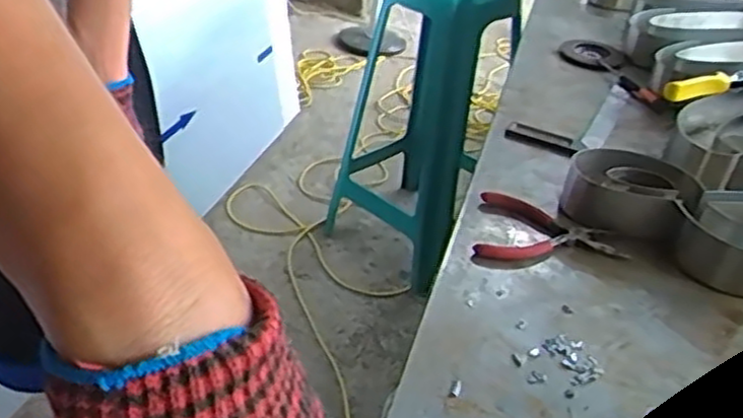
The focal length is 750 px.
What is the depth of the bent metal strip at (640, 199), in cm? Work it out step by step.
Endpoints: (566, 175), (696, 207)
Real size ~ 14.2 cm
Size in the image = sqrt((696 - 566)**2 + (207 - 175)**2) = 134 px
Depth = focal length * real size / size in the image = 750 * 14.2 / 134 = 79.5 cm
